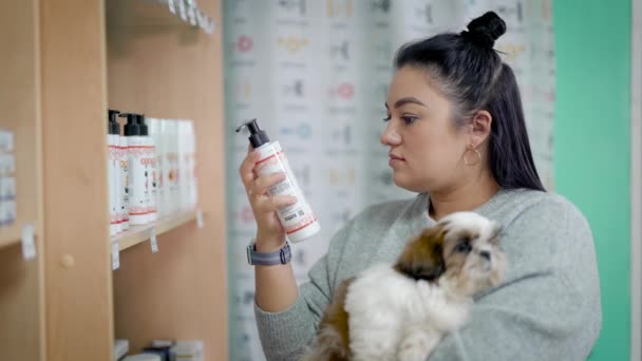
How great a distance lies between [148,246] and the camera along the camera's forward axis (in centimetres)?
188

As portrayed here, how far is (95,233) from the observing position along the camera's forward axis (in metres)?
1.11

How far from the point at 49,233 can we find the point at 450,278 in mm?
770

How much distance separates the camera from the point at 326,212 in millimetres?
2217

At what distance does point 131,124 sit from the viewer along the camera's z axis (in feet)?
4.56

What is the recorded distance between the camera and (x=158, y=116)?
6.05ft

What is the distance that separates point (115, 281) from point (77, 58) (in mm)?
1012

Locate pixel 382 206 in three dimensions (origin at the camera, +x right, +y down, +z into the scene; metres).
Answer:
(0.17, 0.07, 1.53)

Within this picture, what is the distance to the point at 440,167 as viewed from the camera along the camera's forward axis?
129cm

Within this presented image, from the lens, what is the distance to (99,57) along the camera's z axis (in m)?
1.08

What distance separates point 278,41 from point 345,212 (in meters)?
0.72

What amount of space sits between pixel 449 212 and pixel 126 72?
1126 mm

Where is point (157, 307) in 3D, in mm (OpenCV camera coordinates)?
(-546, 426, 1887)

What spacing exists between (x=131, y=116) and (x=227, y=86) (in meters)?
0.84

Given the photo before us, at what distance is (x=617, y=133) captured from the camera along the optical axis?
6.80 ft

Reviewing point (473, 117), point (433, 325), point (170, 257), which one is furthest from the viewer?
point (170, 257)

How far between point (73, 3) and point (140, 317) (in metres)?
1.15

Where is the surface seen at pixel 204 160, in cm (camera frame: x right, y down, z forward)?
(-40, -7, 191)

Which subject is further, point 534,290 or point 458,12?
point 458,12

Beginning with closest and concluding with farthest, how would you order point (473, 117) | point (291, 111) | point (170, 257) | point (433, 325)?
point (433, 325)
point (473, 117)
point (170, 257)
point (291, 111)

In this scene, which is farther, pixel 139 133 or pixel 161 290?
pixel 161 290

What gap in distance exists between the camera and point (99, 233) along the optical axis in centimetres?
111

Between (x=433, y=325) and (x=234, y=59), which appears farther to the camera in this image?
(x=234, y=59)
